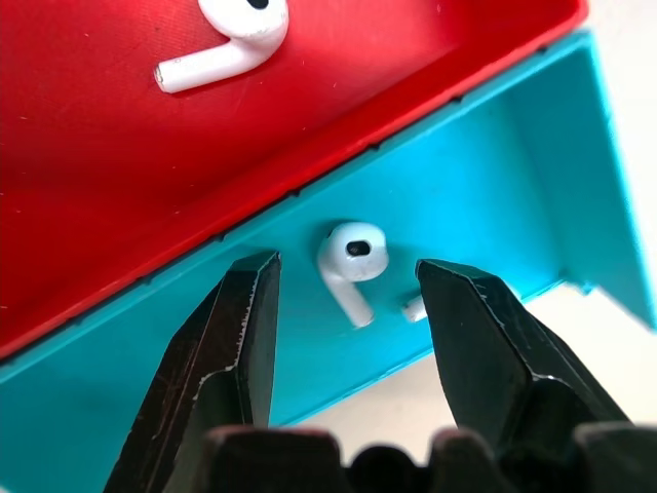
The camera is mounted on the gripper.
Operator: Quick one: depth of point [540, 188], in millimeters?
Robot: about 107 millimeters
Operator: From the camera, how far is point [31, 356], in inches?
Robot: about 3.3 inches
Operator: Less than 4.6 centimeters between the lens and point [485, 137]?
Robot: no
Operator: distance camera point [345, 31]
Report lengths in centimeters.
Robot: about 9.2 centimeters
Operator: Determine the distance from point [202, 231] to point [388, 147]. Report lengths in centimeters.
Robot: about 3.8 centimeters
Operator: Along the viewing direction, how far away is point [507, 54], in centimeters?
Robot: about 7.1 centimeters
